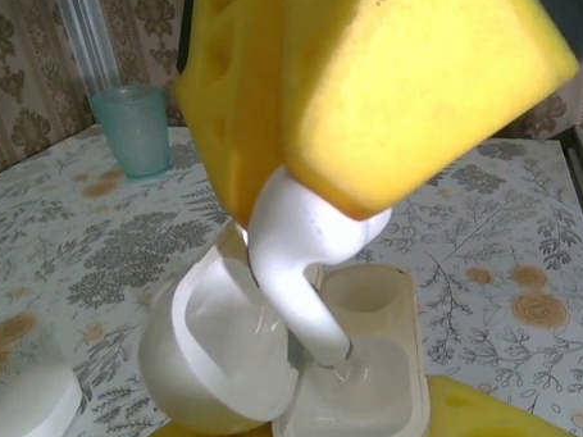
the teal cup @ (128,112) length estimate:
114 mm
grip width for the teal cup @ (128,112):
67 mm
